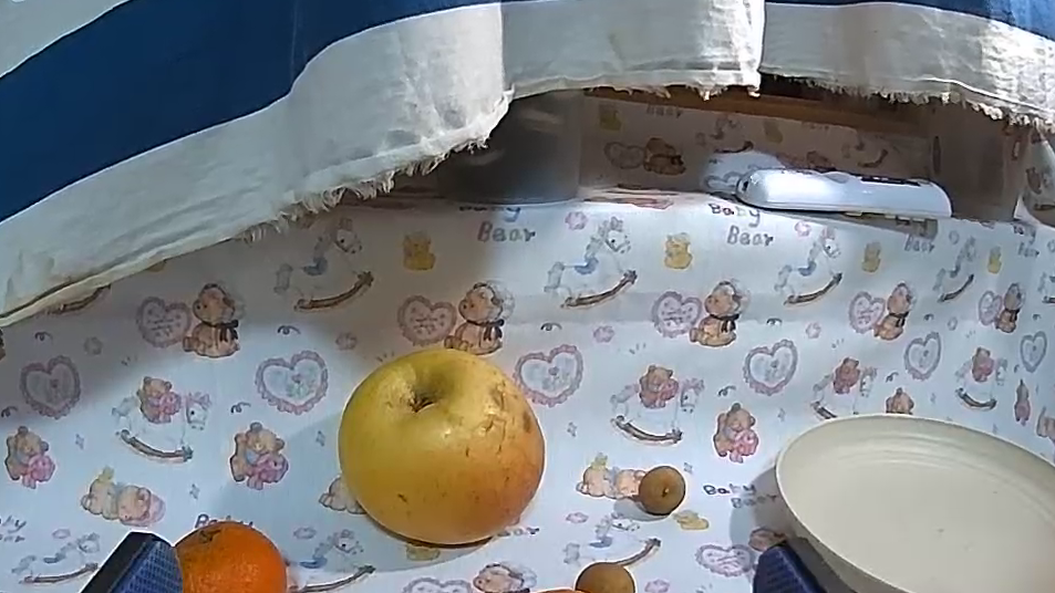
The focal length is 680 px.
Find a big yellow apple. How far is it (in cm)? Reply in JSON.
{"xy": [438, 435], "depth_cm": 26.8}
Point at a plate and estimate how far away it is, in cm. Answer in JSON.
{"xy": [949, 524], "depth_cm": 27.3}
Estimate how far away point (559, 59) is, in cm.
27.5
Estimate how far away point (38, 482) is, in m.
0.311
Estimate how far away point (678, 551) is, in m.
0.292
